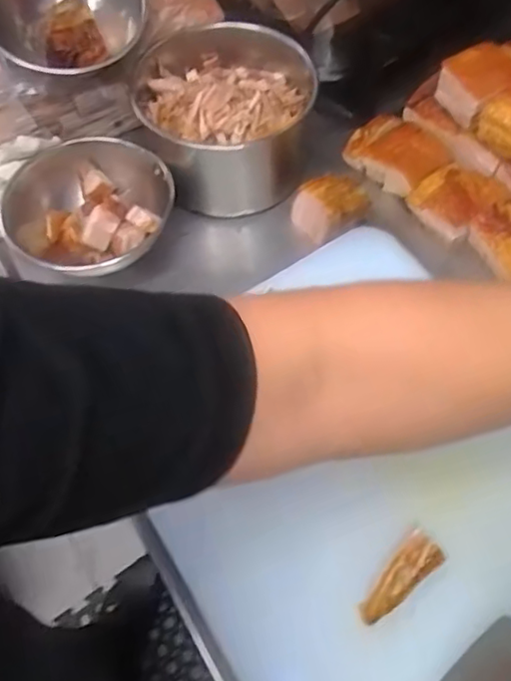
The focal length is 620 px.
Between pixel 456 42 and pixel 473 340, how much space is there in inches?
23.66

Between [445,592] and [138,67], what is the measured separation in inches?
23.67

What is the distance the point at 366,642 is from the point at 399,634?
0.027 m

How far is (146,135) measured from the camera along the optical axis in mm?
753

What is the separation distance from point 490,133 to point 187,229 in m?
0.350

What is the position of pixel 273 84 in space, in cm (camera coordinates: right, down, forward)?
(2.1, -29.7, 68.2)

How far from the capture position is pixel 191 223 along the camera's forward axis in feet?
2.232

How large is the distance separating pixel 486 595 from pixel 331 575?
124mm

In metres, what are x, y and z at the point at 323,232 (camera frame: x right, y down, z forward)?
(0.072, -0.114, 0.638)

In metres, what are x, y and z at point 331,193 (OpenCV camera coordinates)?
(0.080, -0.153, 0.623)

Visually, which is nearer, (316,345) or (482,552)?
(316,345)

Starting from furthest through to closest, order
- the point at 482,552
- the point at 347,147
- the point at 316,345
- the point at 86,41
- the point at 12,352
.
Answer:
the point at 347,147, the point at 86,41, the point at 482,552, the point at 316,345, the point at 12,352

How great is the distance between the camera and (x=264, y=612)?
20.90 inches

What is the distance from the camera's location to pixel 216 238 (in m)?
0.685

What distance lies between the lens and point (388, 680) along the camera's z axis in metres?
0.511

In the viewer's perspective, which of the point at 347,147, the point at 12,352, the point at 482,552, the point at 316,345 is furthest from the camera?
the point at 347,147

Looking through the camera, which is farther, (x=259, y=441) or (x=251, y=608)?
(x=251, y=608)

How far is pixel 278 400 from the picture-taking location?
0.279 metres

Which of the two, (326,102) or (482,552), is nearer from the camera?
(482,552)

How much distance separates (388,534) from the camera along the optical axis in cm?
53.7

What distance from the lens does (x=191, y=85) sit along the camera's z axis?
66.7cm

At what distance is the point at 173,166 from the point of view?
25.74 inches

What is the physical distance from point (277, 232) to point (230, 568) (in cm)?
34.5
